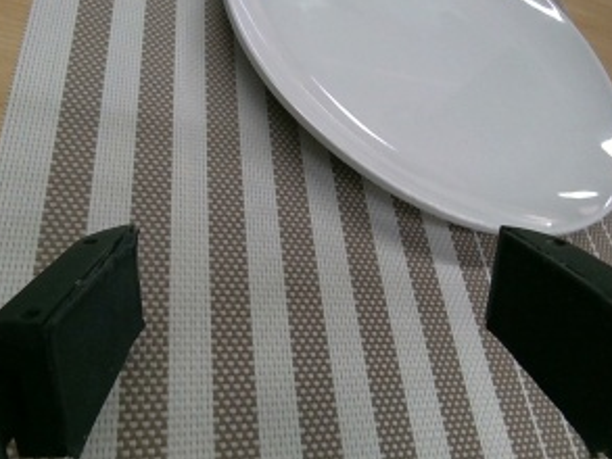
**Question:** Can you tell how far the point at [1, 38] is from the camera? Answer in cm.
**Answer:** 14cm

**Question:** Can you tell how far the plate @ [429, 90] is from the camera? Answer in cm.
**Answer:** 21cm

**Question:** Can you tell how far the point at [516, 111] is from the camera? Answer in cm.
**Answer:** 23cm

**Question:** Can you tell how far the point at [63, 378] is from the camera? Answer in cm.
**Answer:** 6cm

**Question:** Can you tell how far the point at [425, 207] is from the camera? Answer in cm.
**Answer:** 15cm

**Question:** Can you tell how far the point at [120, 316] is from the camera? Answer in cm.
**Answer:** 8cm

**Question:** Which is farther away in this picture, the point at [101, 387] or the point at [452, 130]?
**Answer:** the point at [452, 130]

